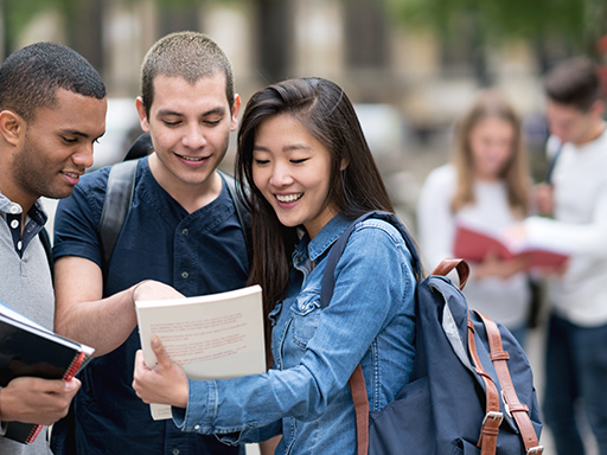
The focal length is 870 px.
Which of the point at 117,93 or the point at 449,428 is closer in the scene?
the point at 449,428

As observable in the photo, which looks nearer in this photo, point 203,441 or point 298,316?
point 298,316

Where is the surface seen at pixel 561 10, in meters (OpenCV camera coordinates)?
(4.45, -3.76, 15.18)

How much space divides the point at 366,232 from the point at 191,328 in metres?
0.49

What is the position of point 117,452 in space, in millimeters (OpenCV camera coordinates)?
(-522, 632, 2429)

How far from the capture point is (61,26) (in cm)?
3856

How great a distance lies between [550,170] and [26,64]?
3.25m

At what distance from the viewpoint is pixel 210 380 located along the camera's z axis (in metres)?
1.83

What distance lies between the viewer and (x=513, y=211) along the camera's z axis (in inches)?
178

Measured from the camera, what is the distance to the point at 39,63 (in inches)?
79.0

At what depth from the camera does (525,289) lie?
4.44 metres

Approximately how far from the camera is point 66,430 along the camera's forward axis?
246 cm

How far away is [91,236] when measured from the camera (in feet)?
7.78

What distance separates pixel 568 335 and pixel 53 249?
9.31 ft

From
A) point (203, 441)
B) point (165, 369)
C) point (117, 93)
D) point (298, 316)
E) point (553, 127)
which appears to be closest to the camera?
point (165, 369)

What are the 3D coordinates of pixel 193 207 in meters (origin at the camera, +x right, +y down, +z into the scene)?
(-0.32, -0.06, 2.52)

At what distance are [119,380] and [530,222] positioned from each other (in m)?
2.47

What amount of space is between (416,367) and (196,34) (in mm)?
1140

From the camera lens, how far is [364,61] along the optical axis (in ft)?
145

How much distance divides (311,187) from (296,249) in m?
0.20

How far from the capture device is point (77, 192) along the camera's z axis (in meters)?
2.40

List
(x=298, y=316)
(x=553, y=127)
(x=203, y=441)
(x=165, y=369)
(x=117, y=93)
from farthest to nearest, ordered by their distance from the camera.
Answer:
1. (x=117, y=93)
2. (x=553, y=127)
3. (x=203, y=441)
4. (x=298, y=316)
5. (x=165, y=369)

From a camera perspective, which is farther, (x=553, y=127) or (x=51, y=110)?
(x=553, y=127)
